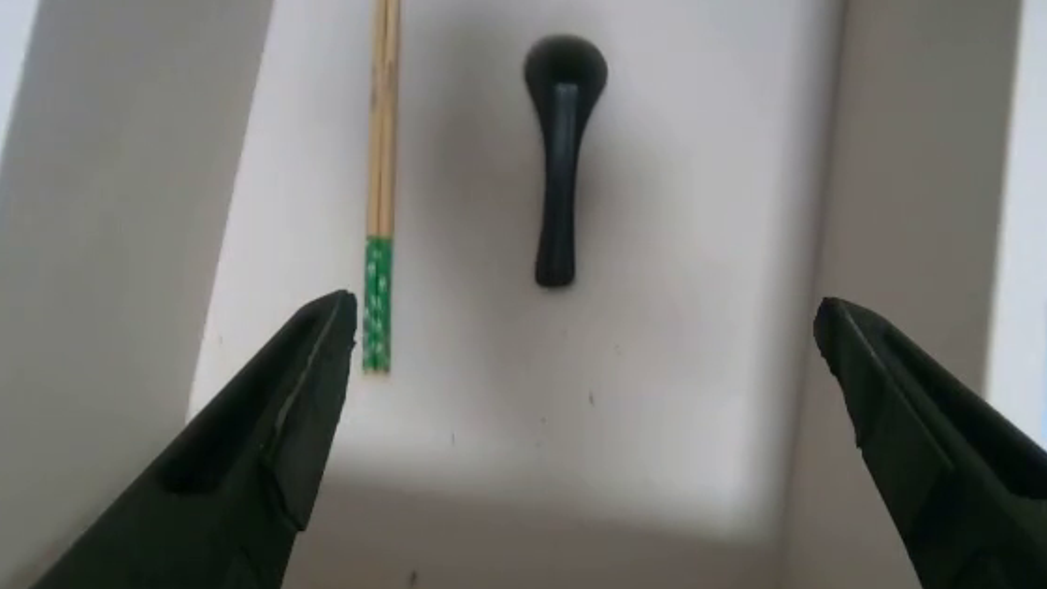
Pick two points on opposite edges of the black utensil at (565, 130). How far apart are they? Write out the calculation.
Actual size ≈ 13.7 cm
Edge pixels: (565, 36), (565, 285)
Size in the image = 285 − 36 = 249 px
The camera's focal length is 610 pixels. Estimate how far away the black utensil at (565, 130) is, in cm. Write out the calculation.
Depth = focal length × actual size / size in the image = 610 × 13.7 / 249 = 33.6 cm
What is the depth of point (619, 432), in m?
0.33
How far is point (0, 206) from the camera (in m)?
0.20
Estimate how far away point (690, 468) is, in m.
0.33
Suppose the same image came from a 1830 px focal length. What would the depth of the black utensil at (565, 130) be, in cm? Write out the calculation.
Depth = focal length × actual size / size in the image = 1830 × 13.7 / 249 = 100.7 cm
